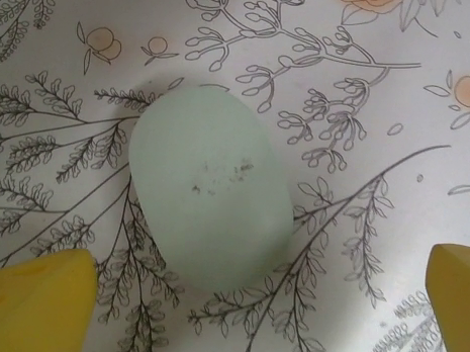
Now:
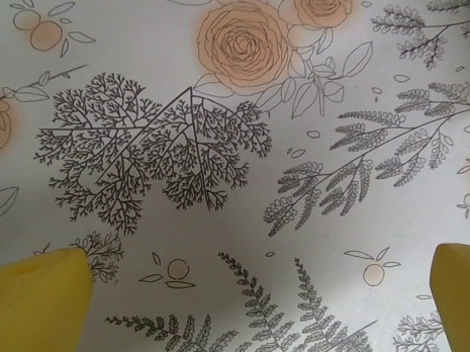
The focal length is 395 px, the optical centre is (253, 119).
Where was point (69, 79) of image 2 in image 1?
out of view
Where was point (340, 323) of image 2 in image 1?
out of view
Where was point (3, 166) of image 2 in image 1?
out of view
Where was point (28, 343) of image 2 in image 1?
on the gripper
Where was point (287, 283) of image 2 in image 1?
out of view
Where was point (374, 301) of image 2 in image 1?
out of view
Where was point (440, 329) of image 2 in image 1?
out of view
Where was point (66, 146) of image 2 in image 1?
out of view
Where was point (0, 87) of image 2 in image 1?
out of view
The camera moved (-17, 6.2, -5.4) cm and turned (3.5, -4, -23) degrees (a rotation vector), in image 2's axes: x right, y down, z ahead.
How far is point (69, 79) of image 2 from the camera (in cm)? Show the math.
In image 1: out of view, so can't triangulate
Depth ≈ 15.0 cm
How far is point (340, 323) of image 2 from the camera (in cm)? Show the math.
In image 1: out of view, so can't triangulate
Depth ≈ 14.3 cm
